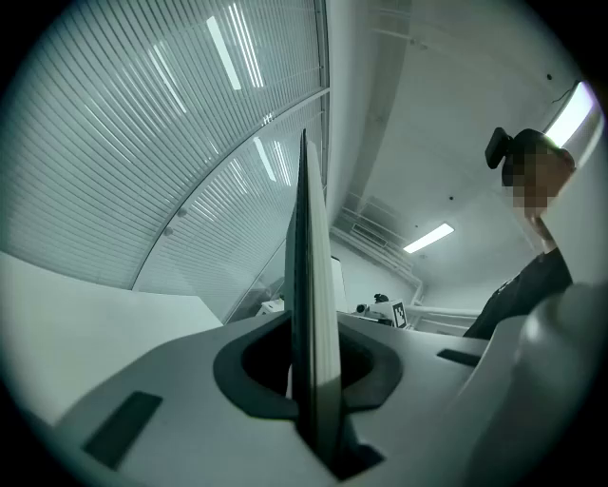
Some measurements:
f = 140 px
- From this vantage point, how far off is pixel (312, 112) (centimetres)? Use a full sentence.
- Measured from the camera, pixel (312, 112) is 85.4 centimetres away.
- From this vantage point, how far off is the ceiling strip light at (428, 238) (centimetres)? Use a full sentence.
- Measured from the camera, the ceiling strip light at (428, 238) is 225.7 centimetres away.
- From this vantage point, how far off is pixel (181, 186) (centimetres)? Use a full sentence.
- Measured from the camera, pixel (181, 186) is 47.2 centimetres away.
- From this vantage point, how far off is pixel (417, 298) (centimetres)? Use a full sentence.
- Measured from the camera, pixel (417, 298) is 331.7 centimetres away.
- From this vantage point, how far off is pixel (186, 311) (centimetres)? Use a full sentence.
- Measured from the camera, pixel (186, 311) is 59.1 centimetres away.
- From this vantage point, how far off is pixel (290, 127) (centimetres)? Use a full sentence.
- Measured from the camera, pixel (290, 127) is 79.6 centimetres away.
